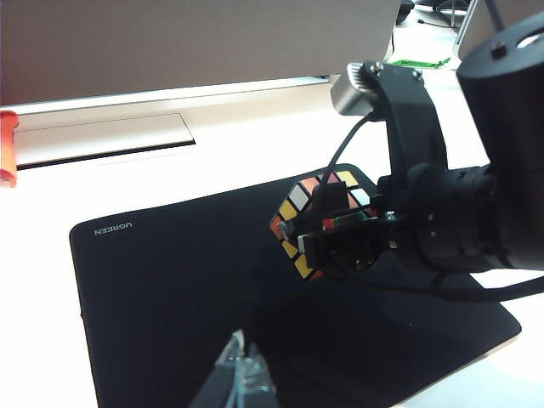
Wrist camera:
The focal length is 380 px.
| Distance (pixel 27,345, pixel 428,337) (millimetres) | 334 |
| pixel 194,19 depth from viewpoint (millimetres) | 555 |
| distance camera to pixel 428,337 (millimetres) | 345 |
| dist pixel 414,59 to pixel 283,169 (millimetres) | 570 |
